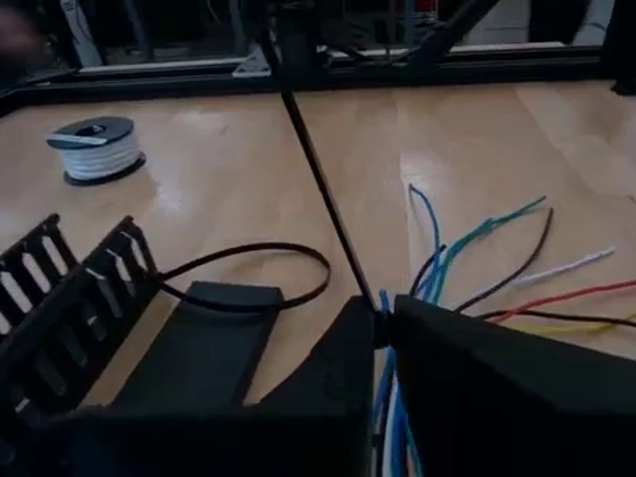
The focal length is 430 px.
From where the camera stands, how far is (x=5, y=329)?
23.2 cm

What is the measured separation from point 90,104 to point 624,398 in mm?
618

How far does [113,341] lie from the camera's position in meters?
0.209

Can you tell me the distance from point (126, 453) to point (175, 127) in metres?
0.454

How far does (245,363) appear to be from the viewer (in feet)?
0.620

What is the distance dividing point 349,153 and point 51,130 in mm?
338

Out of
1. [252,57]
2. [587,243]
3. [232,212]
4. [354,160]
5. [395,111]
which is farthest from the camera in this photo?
[252,57]

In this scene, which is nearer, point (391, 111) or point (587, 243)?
point (587, 243)

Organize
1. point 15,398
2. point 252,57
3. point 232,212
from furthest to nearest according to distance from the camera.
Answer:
point 252,57 → point 232,212 → point 15,398

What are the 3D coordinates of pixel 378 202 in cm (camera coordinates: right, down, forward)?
(4.2, -2.5, 29.7)

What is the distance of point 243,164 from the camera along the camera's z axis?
0.366 m

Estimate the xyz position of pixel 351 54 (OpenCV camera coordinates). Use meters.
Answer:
(0.041, -0.220, 0.513)

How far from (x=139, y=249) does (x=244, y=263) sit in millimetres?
57

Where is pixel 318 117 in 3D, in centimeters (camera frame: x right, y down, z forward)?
(0.1, -12.3, 43.9)

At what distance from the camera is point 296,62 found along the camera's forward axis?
49.6cm

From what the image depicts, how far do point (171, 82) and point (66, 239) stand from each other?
0.983ft

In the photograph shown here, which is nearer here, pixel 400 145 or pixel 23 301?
pixel 23 301

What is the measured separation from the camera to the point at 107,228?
306 millimetres

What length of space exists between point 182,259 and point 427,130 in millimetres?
244

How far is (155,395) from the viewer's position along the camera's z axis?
18.1 cm

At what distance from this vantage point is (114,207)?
32.8 cm

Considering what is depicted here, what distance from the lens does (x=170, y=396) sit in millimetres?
180

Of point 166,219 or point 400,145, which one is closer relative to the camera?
point 166,219
